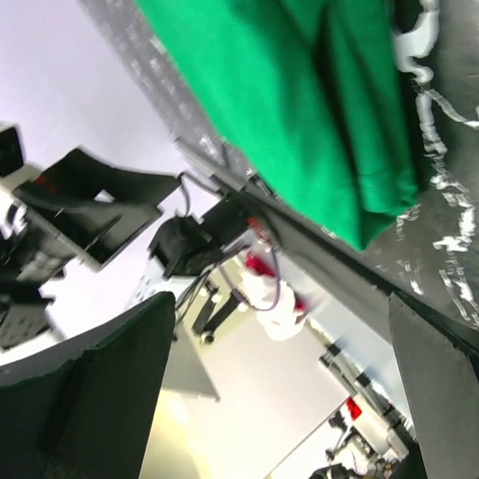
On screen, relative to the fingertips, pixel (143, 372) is lower.
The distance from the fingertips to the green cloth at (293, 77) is 7.7 cm.
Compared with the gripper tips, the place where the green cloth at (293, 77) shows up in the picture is higher.
